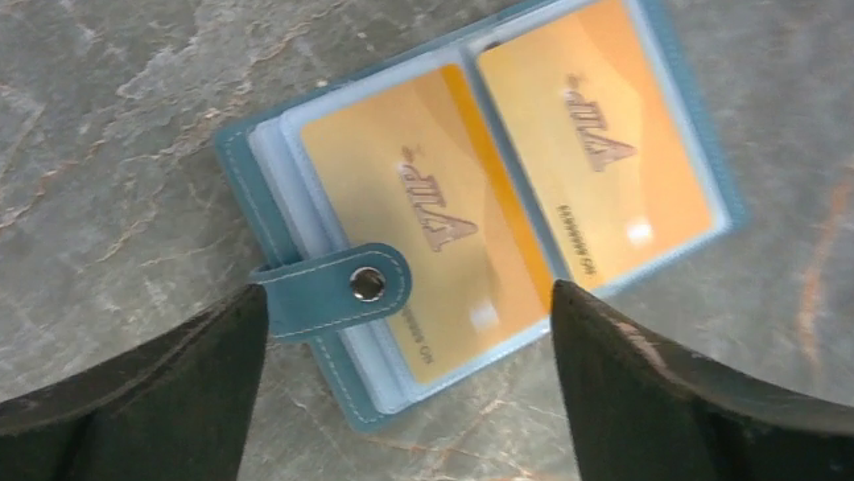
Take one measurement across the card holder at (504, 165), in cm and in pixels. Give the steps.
Real size ≈ 9.9 cm
Opposite edges: (417, 49), (537, 338)
Size in the image = √((537 − 417)² + (338 − 49)²) = 313 px
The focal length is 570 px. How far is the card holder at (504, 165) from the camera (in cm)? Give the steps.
Depth = focal length × real size / size in the image = 570 × 9.9 / 313 = 18.0 cm
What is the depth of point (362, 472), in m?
0.183
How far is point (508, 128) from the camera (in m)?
0.180
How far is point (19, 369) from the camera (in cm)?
16.2
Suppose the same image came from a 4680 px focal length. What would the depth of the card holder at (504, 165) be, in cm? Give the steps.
Depth = focal length × real size / size in the image = 4680 × 9.9 / 313 = 148.0 cm
